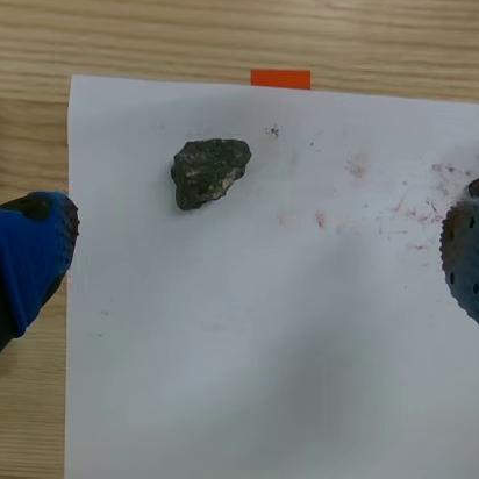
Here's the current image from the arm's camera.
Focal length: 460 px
**How far into the scene is the dark rock at 207,165, counting from the camera?
A) 0.31 metres
B) 0.21 metres
C) 0.14 metres
D) 0.10 metres**
C

**In this picture, how far from the camera is the white paper?
A) 0.17 metres
B) 0.25 metres
C) 0.36 metres**
A

